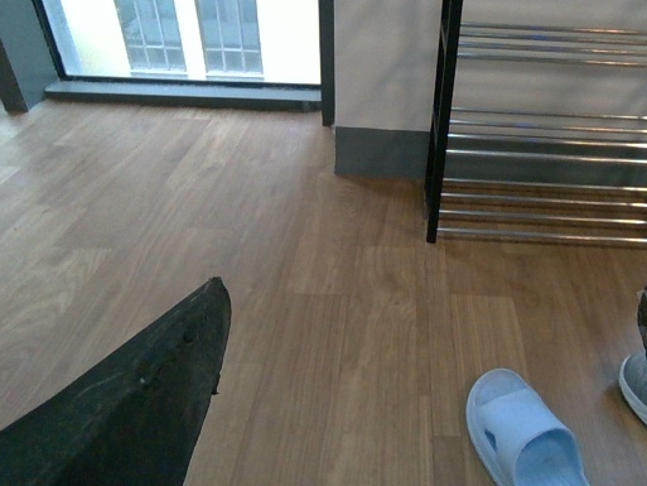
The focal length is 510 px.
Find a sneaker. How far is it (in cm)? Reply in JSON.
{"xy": [635, 378], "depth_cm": 65.9}
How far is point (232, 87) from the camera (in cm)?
148.8
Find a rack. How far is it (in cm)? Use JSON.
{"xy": [476, 207], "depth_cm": 100.2}
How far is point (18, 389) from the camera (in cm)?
64.2
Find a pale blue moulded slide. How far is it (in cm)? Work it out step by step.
Position in the image: (526, 447)
Opposite edges: (483, 463), (556, 417)
Size in the image = sqrt((556 - 483)**2 + (463 - 417)**2) = 86 px
Real size ~ 9.6 cm
Depth = focal length * real size / size in the image = 510 * 9.6 / 86 = 56.9 cm
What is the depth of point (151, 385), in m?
0.07
